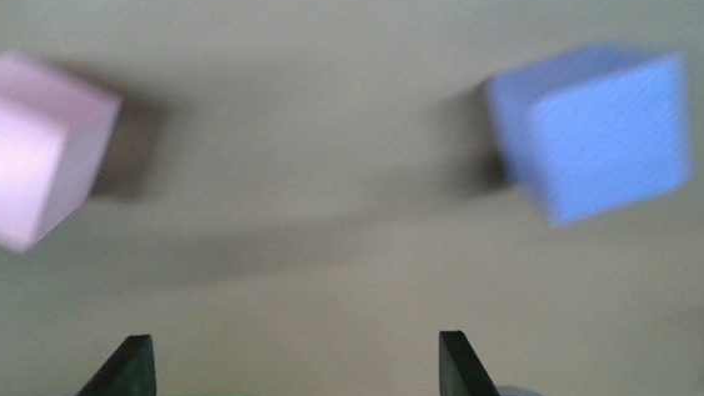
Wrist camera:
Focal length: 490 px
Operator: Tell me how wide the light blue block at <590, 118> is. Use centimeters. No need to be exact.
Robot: About 9 centimeters, judging by the image.
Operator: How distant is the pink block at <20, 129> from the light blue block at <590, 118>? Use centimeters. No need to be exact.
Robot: About 24 centimeters, straight-line.
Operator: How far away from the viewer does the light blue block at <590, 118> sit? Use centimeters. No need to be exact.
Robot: Approximately 20 centimeters.
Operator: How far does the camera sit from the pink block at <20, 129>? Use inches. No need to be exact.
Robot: Somewhere near 8 inches.
